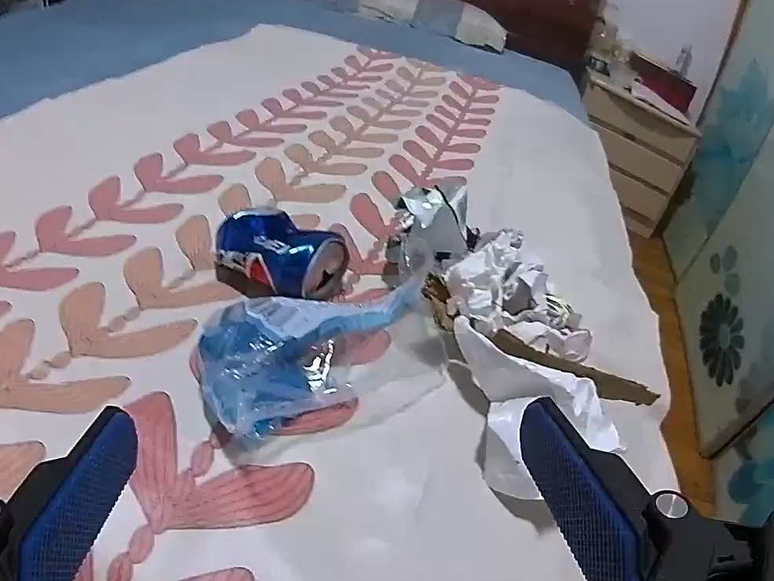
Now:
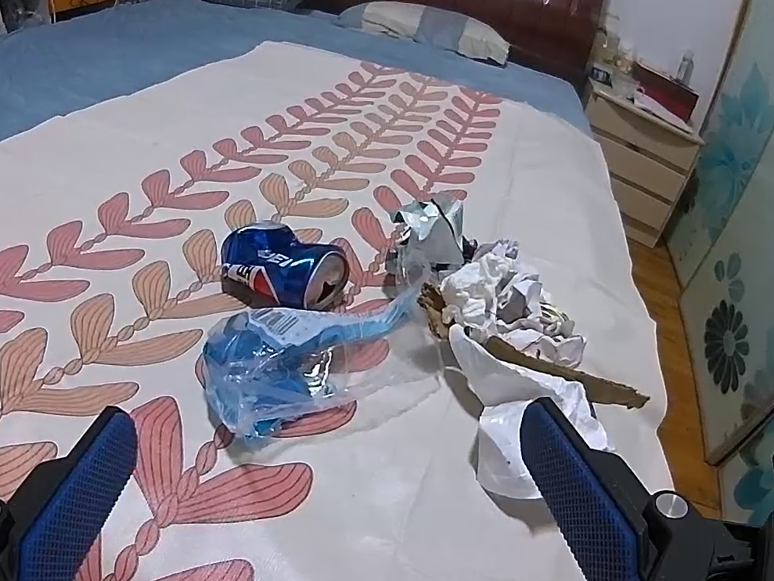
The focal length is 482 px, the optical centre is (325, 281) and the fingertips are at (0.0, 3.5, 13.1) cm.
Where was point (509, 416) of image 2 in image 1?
[515, 414]
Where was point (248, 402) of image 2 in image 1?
[246, 399]
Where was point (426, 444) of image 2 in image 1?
[429, 442]
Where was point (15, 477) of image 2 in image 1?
[2, 478]
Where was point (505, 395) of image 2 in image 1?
[513, 390]
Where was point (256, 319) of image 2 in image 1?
[253, 310]
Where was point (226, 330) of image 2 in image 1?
[222, 321]
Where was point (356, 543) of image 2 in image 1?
[360, 547]
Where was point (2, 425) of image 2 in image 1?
out of view
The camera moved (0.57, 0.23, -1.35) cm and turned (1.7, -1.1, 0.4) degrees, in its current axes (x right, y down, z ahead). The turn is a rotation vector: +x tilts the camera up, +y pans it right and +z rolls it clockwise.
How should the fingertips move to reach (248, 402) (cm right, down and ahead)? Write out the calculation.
In image 1: (246, 399)
Lens distortion: small
Without the rotation = (246, 399) rotated by (-1.7, 1.1, -0.4) degrees = (256, 414)
Parallax in y = 414 - 402 = 12 px
Pixels from centre = 414 - 281 = 133 px
Depth = (focal length × move down - pixels from centre × move ahead) / parallax = (482 × 0.23 - 133 × (-1.35)) / 12 = (110.86 - (-179.55)) / 12 = 290.41 / 12 = 24.2 cm
Right of the camera ≈ -4.0 cm
Down from the camera ≈ 6.3 cm
Offset = (right, down, depth) - fingertips = (-4.0, 6.3, 24.2) - (0.0, 3.5, 13.1) = (-4.0, 2.8, 11.1) cm
Would the fingertips close on that exact spot? no
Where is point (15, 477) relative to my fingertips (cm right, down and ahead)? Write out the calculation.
In image 1: (2, 478)
Lens distortion: too large to triangulate
Estimated depth ≈ 18.9 cm
Right of the camera ≈ -15.5 cm
Down from the camera ≈ 9.8 cm
Offset = (right, down, depth) - fingertips = (-15.5, 9.8, 18.9) - (0.0, 3.5, 13.1) = (-15.5, 6.3, 5.8) cm
Would the fingertips close on that exact spot? no
